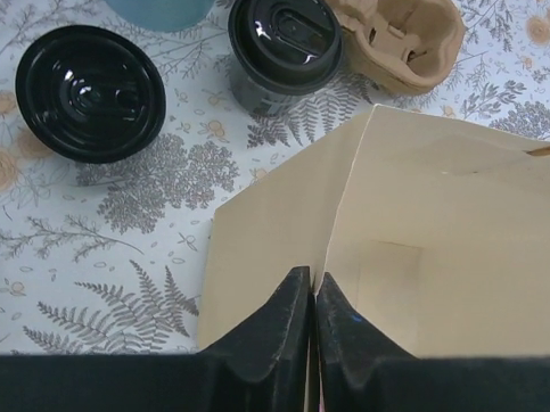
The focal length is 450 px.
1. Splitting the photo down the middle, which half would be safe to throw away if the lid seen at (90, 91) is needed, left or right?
Right.
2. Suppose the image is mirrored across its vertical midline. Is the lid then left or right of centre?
Right.
